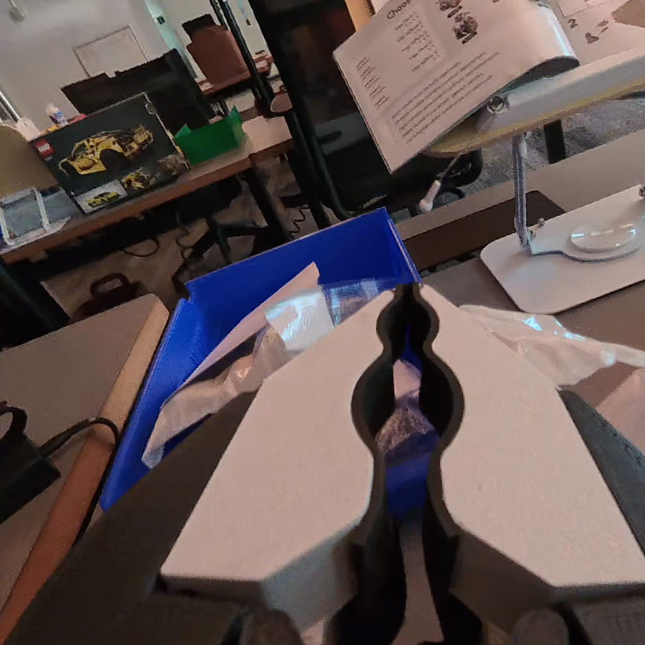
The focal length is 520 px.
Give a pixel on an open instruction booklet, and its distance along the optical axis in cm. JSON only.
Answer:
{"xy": [526, 23], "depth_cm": 36.4}

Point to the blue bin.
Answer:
(299, 263)

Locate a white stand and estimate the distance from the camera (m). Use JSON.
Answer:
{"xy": [619, 243], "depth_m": 0.456}

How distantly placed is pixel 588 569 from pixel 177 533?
0.054m

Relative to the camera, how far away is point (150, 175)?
1.909 m

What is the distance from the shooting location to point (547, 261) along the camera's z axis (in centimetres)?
49.5

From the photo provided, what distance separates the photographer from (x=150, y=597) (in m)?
0.065

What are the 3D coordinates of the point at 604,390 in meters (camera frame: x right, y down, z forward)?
(0.099, 0.024, 0.165)

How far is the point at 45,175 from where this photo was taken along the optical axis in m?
1.948

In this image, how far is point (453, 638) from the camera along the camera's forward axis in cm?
25.4

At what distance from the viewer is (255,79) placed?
319.3 cm

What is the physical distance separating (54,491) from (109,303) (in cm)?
213.9

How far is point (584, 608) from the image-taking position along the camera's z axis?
0.056 m

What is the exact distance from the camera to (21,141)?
6.049ft

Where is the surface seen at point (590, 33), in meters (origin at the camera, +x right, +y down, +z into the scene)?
(0.205, -0.219, 0.374)

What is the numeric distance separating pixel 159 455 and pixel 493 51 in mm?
363
